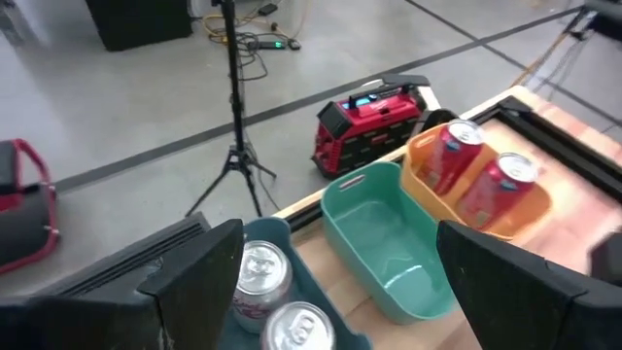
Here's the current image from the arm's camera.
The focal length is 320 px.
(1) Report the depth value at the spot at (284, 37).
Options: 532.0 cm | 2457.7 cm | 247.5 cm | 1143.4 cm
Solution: 247.5 cm
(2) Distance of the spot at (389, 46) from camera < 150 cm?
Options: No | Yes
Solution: No
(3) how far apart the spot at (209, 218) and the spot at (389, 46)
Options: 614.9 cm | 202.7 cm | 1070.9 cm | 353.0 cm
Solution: 202.7 cm
